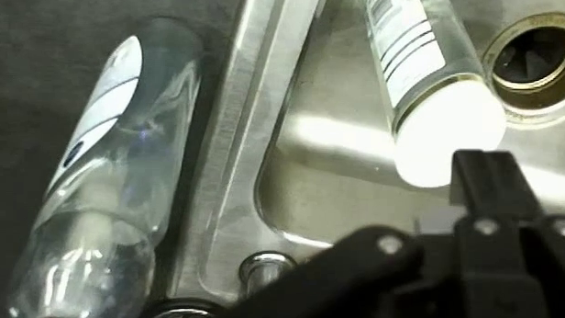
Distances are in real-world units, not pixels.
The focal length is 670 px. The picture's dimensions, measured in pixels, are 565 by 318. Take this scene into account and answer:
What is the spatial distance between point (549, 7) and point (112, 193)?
408mm

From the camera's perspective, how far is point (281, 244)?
52.6 centimetres

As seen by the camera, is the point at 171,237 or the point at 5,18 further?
the point at 171,237

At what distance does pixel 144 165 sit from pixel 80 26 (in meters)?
0.146

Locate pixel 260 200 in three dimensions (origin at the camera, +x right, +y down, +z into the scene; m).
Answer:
(-0.015, 0.030, 0.502)

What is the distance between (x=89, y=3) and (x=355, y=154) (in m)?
0.284

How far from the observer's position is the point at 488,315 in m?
0.092

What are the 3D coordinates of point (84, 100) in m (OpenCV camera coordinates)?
(-0.126, -0.038, 0.453)

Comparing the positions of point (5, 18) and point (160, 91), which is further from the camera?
point (5, 18)

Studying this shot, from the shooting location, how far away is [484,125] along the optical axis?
0.357 m

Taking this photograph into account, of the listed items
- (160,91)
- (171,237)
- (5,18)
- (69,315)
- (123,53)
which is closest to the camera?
(69,315)

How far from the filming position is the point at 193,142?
0.469 meters

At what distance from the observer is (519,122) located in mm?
611

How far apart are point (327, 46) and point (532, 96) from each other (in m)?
0.202

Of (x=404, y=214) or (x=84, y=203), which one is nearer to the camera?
(x=84, y=203)

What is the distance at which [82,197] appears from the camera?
11.89 inches

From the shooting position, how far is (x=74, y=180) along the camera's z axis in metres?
0.310

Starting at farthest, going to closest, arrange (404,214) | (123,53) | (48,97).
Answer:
(404,214) > (48,97) > (123,53)

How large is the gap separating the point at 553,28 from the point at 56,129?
0.407m

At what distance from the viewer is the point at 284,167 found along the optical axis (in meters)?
0.574

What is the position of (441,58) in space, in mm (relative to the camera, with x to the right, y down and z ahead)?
(95, -60, 392)

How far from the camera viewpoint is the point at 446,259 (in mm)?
123

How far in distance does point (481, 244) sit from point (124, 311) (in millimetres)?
200
